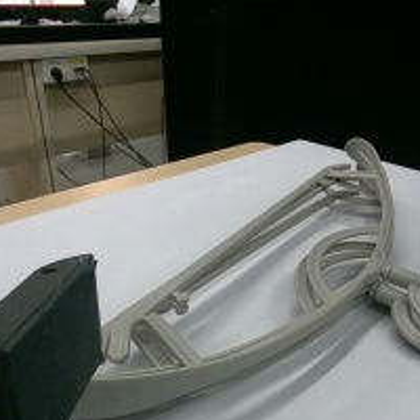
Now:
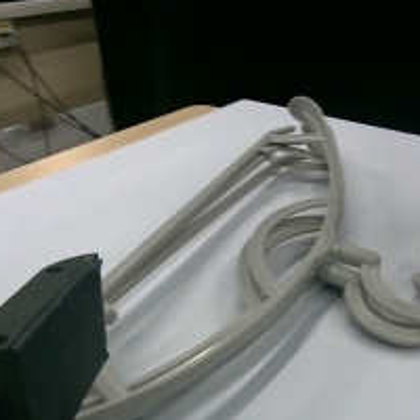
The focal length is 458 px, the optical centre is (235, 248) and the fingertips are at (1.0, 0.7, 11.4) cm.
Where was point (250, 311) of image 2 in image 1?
[306, 314]
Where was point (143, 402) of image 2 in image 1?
[216, 372]
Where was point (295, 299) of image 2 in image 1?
[345, 311]
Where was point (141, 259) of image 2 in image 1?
[208, 265]
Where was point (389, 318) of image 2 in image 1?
out of view
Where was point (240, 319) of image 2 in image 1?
[296, 320]
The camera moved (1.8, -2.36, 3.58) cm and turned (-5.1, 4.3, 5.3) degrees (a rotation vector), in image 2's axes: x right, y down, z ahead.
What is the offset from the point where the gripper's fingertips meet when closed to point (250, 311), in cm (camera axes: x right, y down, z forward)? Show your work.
In image 1: (306, 314)
Lens distortion: small
Without the rotation = (306, 314) rotated by (5.1, -4.3, -5.3) degrees = (275, 267)
Shift in y = 267 - 311 = -44 px
Pixels from centre = 267 - 248 = 19 px
Depth = (focal length * move down - pixels from centre * move ahead) / shift = (458 * (-2.36) - 19 * 3.58) / (-44) = (-1080.88 - 68.02) / (-44) = -1148.9 / (-44) = 26.1 cm
Right of the camera = (x - centre x) * depth / focal length = (250 - 235) * 26.1 / 458 = 0.9 cm
Down from the camera = (y - centre y) * depth / focal length = (311 - 248) * 26.1 / 458 = 3.6 cm
Offset = (right, down, depth) - fingertips = (0.9, 3.6, 26.1) - (1.0, 0.7, 11.4) = (-0.1, 2.9, 14.7) cm
Between the fingers? no
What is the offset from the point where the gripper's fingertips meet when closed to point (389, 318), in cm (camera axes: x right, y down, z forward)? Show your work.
In image 1: out of view, so can't triangulate
Estimated depth ≈ 27.4 cm
Right of the camera = (x - centre x) * depth / focal length = (389 - 235) * 27.4 / 458 = 9.2 cm
Down from the camera = (y - centre y) * depth / focal length = (318 - 248) * 27.4 / 458 = 4.2 cm
Offset = (right, down, depth) - fingertips = (9.2, 4.2, 27.4) - (1.0, 0.7, 11.4) = (8.2, 3.5, 16.0) cm
Between the fingers? no
